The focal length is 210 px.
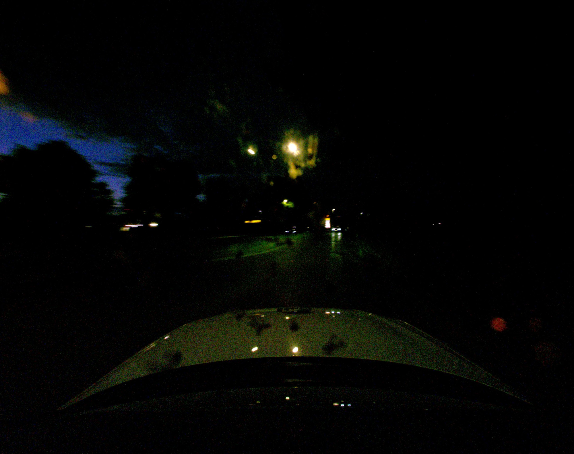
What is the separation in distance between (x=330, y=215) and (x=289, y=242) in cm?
6051

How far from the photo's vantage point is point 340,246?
1547 cm

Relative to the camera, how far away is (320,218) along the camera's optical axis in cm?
7036

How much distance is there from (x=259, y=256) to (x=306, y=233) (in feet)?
53.1

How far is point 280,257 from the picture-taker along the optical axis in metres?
9.88

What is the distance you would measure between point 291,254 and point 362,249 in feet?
11.5

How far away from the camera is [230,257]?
9648mm

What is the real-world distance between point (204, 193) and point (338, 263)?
38.1 m

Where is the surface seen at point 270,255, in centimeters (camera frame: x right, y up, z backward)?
(-103, -144, -1076)

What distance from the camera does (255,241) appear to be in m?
13.3

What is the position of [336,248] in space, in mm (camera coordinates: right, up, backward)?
(2985, -1482, -14076)

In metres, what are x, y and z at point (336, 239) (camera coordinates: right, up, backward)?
(4.92, -1.41, -23.13)

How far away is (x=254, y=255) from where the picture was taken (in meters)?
10.4

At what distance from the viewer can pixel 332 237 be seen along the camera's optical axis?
26682mm

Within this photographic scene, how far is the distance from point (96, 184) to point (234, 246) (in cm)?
2618

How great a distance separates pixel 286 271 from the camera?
6.99 metres

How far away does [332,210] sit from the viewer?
7750 centimetres
